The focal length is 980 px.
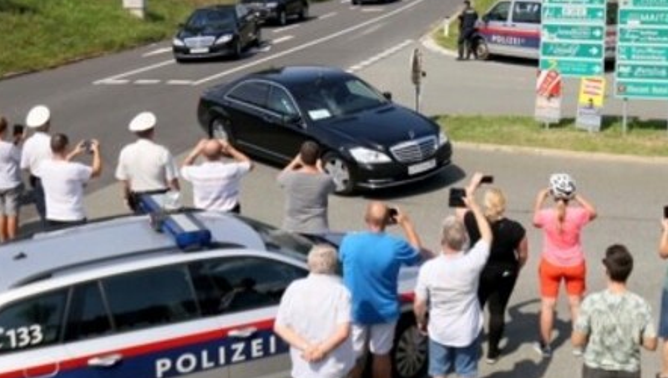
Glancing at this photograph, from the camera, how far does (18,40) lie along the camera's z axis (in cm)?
2982

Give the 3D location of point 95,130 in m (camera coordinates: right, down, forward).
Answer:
(-4.46, -1.10, 18.51)

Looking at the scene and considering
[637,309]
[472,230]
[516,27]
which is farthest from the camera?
[516,27]

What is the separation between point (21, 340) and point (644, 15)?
13.1 meters

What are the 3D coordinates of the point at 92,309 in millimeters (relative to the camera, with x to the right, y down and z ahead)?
(-1600, 797, 6603)

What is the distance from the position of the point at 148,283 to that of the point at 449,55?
74.4ft

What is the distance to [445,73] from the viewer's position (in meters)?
25.1

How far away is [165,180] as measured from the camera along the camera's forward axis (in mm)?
10051

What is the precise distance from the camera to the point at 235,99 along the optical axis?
15.8 m

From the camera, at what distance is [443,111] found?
19.6 meters

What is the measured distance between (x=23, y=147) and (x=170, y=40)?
24565mm

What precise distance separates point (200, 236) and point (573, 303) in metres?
3.42

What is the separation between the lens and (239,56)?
94.2 feet

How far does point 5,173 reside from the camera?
10.8 metres

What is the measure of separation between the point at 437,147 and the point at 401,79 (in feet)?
32.6

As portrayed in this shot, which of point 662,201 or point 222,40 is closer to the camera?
point 662,201

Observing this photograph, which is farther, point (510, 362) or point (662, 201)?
point (662, 201)

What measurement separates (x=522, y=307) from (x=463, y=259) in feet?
10.3

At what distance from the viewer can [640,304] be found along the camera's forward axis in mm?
6132

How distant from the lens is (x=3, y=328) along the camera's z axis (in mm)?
6359

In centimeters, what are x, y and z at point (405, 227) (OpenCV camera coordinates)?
(56, 30, 761)

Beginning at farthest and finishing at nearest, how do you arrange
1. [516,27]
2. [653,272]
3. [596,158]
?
[516,27]
[596,158]
[653,272]
